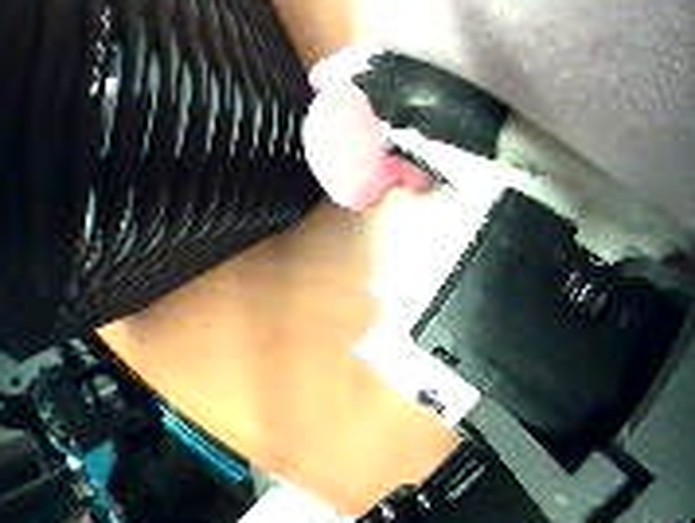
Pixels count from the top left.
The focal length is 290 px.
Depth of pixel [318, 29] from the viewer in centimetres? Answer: 12.1 cm
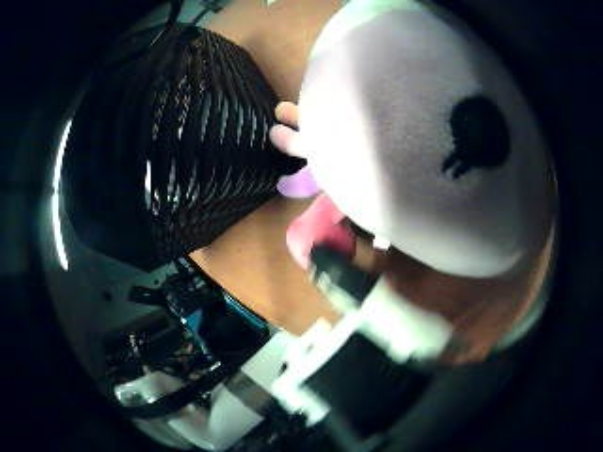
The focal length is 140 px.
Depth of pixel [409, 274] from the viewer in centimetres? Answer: 8.6 cm
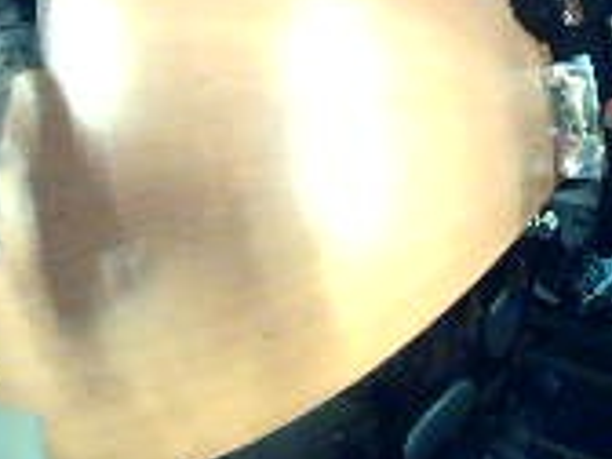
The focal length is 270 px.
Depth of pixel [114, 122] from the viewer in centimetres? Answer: 16.2 cm
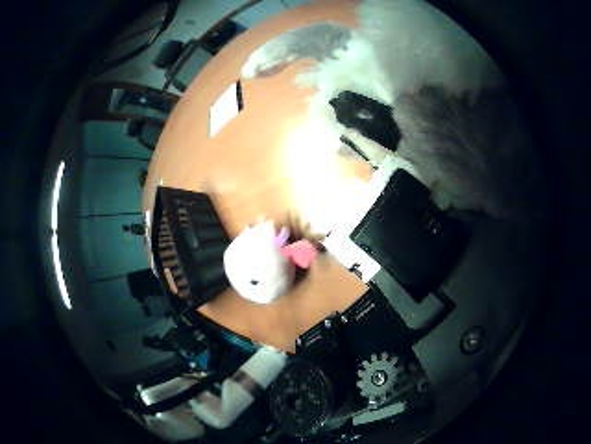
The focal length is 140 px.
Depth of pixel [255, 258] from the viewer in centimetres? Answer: 16.7 cm
